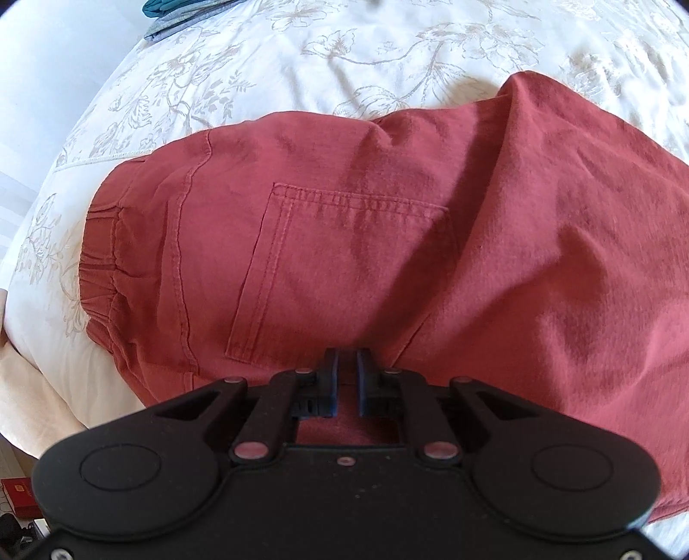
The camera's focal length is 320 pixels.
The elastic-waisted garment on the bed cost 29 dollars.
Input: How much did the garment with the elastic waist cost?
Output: It cost 29 dollars.
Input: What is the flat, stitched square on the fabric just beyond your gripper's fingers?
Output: It is a patch pocket sewn onto the garment.
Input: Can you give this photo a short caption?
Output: Clothing laid out on a bed
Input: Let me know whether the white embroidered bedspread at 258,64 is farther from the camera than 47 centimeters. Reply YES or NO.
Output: NO
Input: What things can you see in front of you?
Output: I can see a red garment, a pale floral bedspread, some folded blue-green fabric at the top, and my black gripper.
